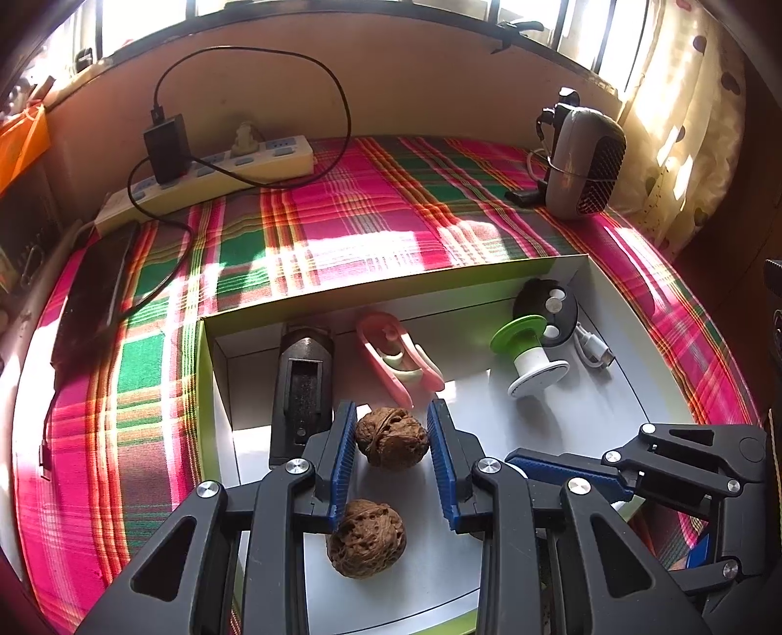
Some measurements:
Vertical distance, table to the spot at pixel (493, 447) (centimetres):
0.0
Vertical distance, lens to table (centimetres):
13.3
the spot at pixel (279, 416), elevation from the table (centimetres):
2.0
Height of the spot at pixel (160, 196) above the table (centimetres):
2.0
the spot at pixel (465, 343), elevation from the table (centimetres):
0.0
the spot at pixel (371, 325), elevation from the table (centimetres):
1.9
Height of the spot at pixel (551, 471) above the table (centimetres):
2.5
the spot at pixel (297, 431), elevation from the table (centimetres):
2.1
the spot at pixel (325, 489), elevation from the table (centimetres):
4.8
